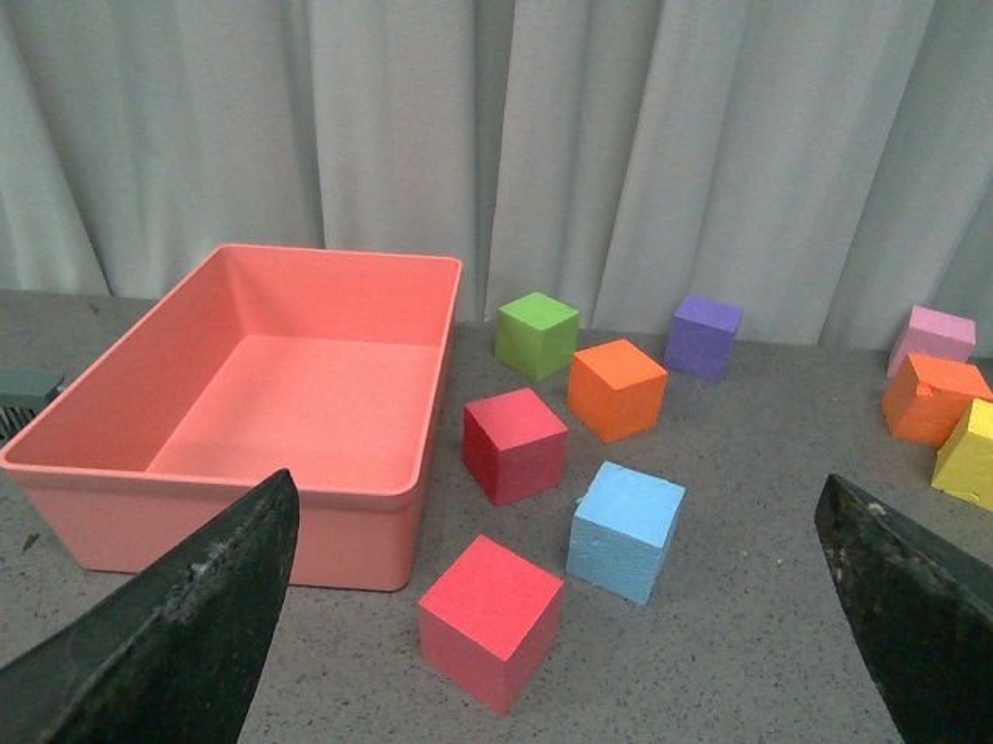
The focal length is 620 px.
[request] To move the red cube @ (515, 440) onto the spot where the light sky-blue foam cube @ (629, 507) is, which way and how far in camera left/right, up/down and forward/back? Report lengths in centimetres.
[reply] right: 7.2 cm, then down: 3.9 cm, then back: 5.1 cm
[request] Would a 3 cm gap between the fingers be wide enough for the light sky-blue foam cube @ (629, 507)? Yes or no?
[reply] no
